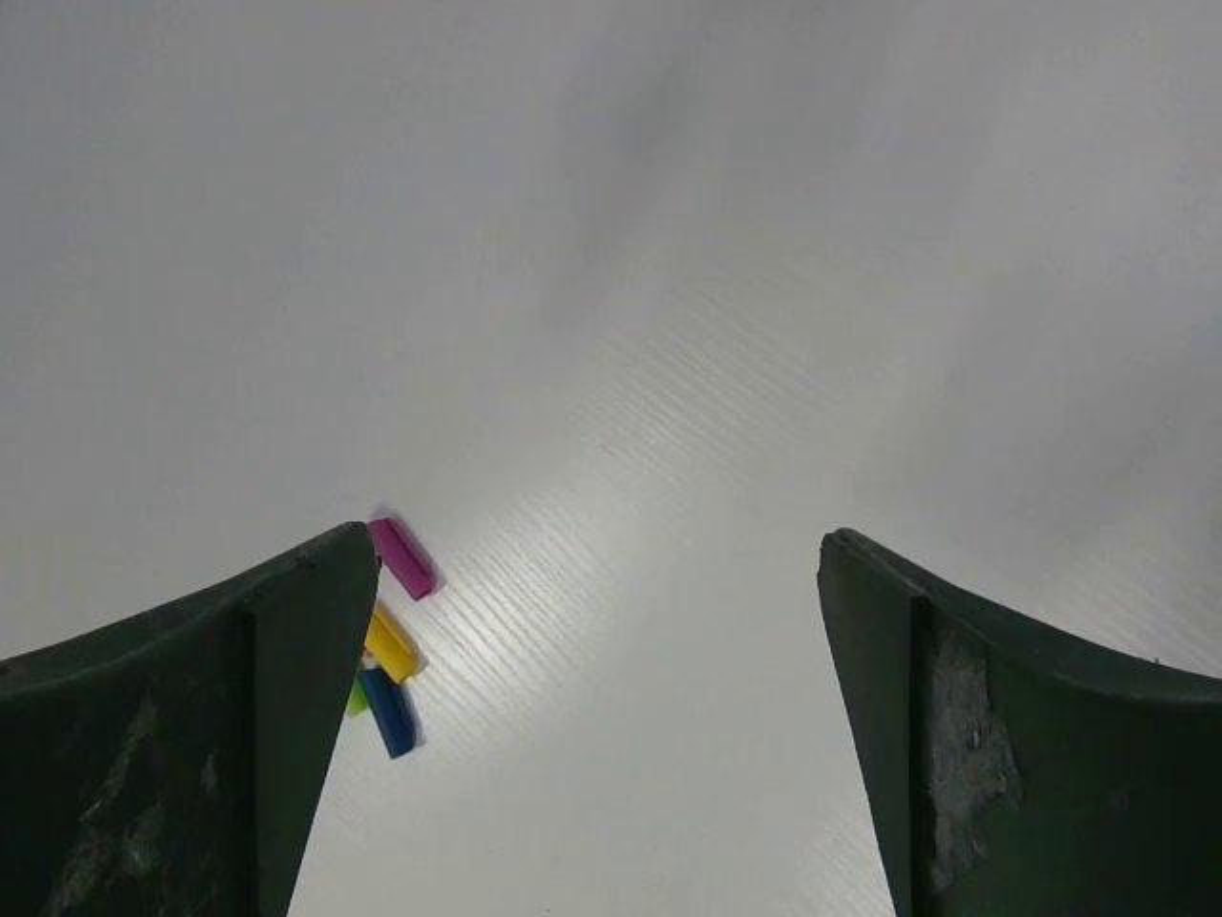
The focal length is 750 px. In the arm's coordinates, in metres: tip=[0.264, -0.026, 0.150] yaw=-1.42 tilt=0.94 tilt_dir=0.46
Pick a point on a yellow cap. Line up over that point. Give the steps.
Yellow cap: pixel (388, 644)
Where the gripper would land: (762, 498)
Gap right in the image ≈ -0.165 m
Gap up in the image ≈ -0.069 m
Image right, in the arm's axes = (cos(yaw), sin(yaw)) = (cos(-1.42), sin(-1.42)) = (0.150, -0.989)
Image up, in the arm's axes = (-sin(yaw), cos(yaw)) = (0.989, 0.150)
Move = gap right × image right + gap up × image up = -0.165 × (0.150, -0.989) + (-0.069) × (0.989, 0.150) = (-0.093, 0.153) m
Goal = tip + move = (0.264, -0.026) + (-0.093, 0.153) = (0.171, 0.127) m
Distance to move = √((-0.093)² + 0.153²) = 0.179 m
Lined up already (within 0.02 m)? 0.179 ≥ 0.02, so no
